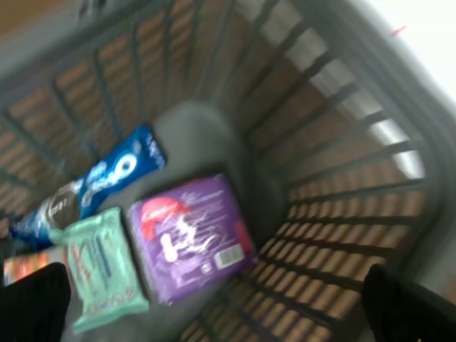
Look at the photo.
Input: Cropping away the upper part of the picture bit by bit, which of the packet @ (134, 158) or the barcode @ (227, 256) is the last to remain?
Output: the barcode
Input: Filling the blank in 'the packet @ (134, 158) is to the ___ of the barcode @ (227, 256)', which word makes it true, right or left?
Output: left
Input: Answer true or false: in the wrist camera view, the gripper is to the left of the packet @ (134, 158).
Output: false
Input: Sweeping a ruler's edge top-to-bottom across the picture, which object does it meet first, the barcode @ (227, 256) or the packet @ (134, 158)?
Output: the packet
